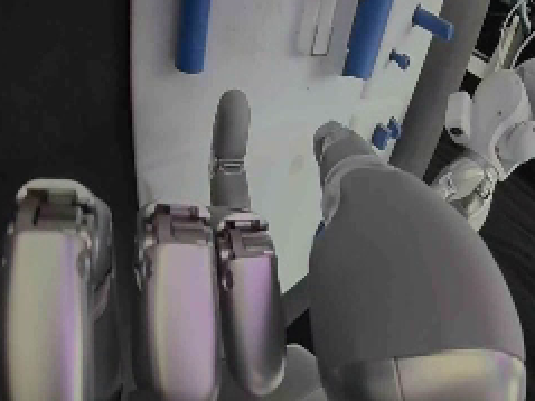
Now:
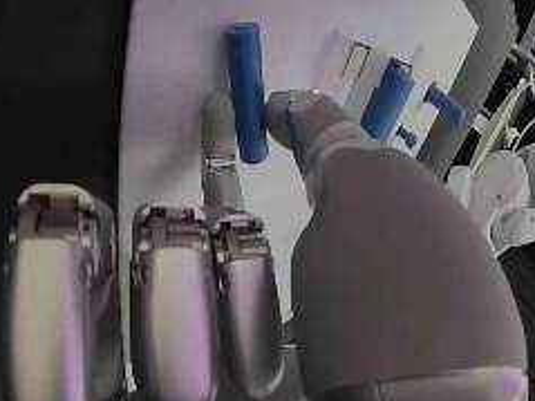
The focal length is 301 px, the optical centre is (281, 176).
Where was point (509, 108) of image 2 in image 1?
[504, 48]
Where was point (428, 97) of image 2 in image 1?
[416, 19]
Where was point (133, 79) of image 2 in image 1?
out of view
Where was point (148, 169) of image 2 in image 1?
[159, 86]
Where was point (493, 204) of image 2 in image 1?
[495, 122]
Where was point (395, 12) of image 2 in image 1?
out of view
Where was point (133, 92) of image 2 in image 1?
[141, 10]
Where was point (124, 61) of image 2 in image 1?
out of view
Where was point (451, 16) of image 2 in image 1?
out of view
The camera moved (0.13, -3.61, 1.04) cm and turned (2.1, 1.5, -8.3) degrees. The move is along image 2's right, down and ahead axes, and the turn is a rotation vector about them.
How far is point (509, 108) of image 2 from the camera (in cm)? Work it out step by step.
Match in image 1: (504, 48)
Lens distortion: too large to triangulate
Depth: about 120.6 cm
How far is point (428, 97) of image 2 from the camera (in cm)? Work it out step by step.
Match in image 1: (416, 19)
Lens distortion: too large to triangulate
Depth: about 28.4 cm
